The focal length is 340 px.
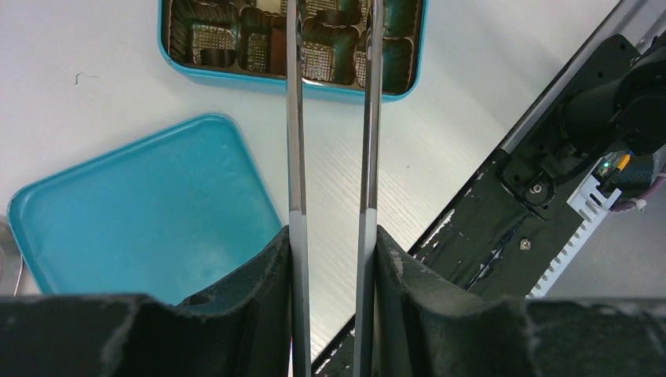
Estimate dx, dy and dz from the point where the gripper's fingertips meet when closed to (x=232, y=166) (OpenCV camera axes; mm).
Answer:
(-89, -39, 141)

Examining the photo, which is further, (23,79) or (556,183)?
(556,183)

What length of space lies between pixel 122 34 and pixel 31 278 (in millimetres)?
210

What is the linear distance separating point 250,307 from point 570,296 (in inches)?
14.68

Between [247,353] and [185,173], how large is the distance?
252 millimetres

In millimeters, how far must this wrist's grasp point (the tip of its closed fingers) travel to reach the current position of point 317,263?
159

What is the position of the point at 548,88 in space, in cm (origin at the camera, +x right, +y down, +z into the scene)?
(21.1, -10.2, 33.9)

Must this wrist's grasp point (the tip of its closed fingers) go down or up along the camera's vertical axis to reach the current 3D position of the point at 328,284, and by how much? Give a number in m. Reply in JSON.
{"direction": "down", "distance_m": 0.066}

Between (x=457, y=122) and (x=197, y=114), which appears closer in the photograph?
(x=197, y=114)

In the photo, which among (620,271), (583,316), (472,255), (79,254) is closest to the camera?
(583,316)

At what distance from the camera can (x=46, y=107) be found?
272mm

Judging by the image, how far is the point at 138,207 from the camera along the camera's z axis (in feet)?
0.912

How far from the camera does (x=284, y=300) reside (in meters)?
0.105

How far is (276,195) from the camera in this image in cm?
29.7

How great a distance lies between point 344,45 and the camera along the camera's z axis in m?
0.289

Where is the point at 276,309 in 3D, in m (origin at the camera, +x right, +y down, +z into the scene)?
(-0.017, 0.032, 0.091)

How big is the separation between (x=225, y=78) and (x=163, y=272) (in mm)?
167

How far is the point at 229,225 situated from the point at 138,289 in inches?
3.49

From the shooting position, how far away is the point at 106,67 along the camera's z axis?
0.917ft

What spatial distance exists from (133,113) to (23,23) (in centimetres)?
10.8

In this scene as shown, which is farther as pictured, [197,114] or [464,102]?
[464,102]

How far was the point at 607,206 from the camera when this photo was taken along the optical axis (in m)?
0.344

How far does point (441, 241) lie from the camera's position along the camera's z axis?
31.7cm

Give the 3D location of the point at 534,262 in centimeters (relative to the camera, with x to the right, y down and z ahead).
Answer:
(18.9, 7.1, 32.6)

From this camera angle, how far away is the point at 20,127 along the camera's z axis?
0.269 meters

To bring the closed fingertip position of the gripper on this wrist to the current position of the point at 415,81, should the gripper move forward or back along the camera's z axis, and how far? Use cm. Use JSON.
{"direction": "forward", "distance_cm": 10.6}

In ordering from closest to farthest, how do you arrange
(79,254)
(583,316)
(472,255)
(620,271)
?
(583,316), (79,254), (472,255), (620,271)
